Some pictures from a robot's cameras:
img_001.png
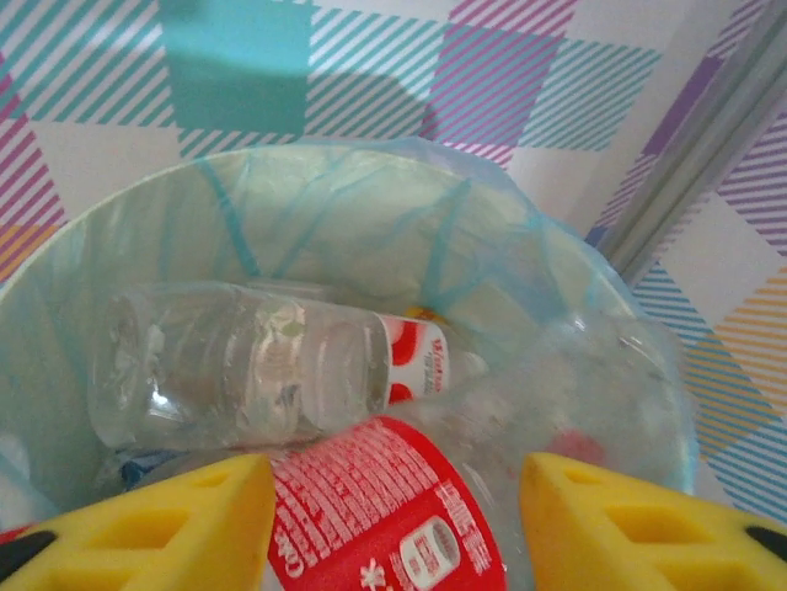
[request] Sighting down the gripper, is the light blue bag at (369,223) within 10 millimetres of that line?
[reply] No
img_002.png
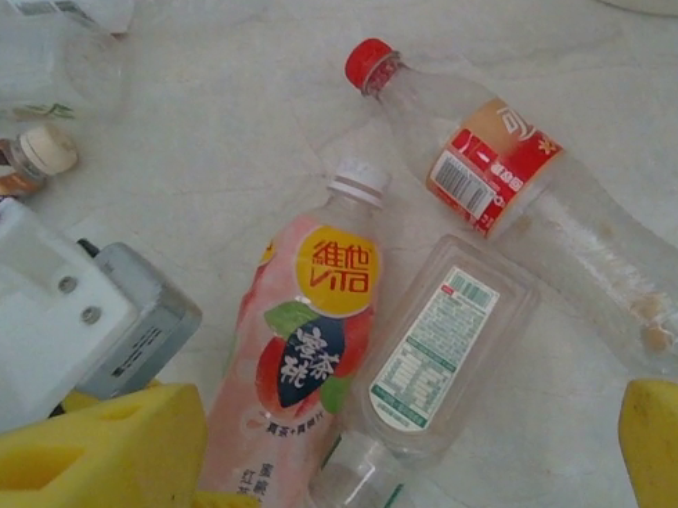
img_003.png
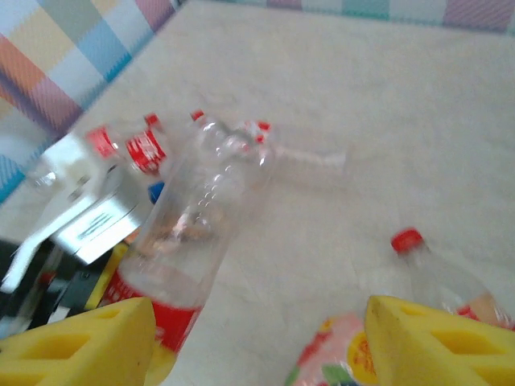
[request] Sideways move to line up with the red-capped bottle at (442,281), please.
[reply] Right 172 millimetres
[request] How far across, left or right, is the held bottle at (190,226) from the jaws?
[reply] Left 42 millimetres
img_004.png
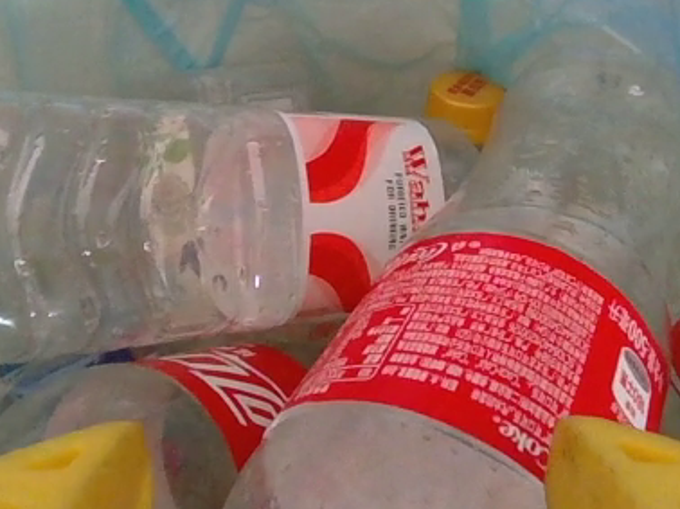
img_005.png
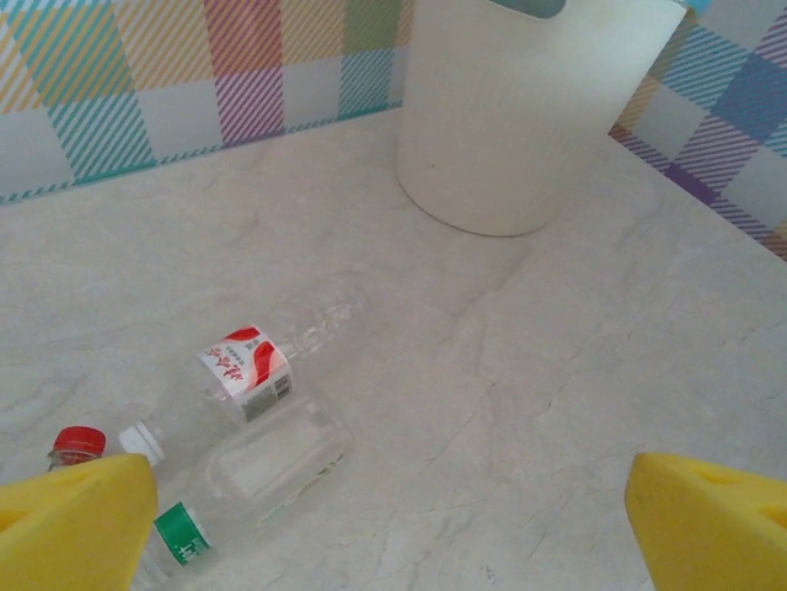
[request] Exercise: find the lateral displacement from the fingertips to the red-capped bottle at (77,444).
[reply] Left 207 millimetres
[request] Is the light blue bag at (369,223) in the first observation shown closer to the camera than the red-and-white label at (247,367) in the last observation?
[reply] Yes
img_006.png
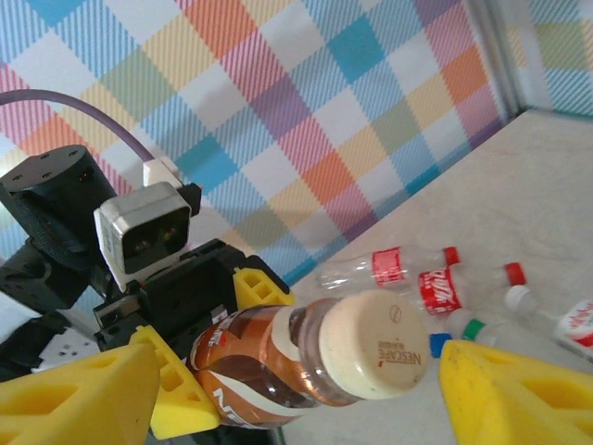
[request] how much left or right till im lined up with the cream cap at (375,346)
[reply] Right 23 millimetres
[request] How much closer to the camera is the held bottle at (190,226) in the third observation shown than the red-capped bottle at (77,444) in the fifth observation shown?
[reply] 119 millimetres
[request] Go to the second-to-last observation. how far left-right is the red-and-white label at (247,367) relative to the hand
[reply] Left 101 millimetres
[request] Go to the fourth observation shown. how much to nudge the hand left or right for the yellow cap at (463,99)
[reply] Right 46 millimetres
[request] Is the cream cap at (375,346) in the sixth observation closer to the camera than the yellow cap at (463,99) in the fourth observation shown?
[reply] Yes
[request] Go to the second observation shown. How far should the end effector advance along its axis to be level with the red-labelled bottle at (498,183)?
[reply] Around 170 millimetres
